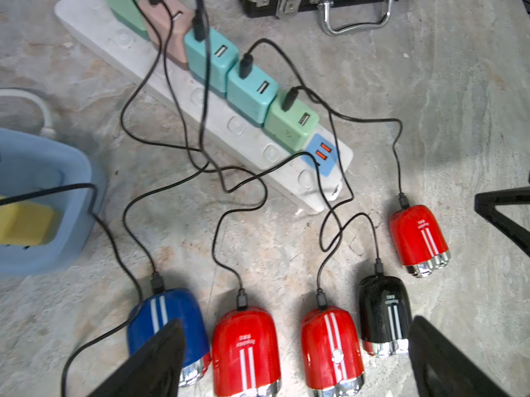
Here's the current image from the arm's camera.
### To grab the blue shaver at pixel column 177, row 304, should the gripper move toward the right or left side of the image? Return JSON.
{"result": "left"}

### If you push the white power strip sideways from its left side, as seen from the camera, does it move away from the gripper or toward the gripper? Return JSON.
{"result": "toward the gripper"}

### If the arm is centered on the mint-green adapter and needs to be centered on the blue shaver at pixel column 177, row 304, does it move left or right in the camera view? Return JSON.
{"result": "left"}

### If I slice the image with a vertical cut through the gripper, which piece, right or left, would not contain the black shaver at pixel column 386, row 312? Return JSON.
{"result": "left"}

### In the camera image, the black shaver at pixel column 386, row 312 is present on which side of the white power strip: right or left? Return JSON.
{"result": "right"}

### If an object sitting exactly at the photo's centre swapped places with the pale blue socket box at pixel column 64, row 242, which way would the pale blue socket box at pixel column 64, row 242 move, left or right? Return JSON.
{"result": "right"}

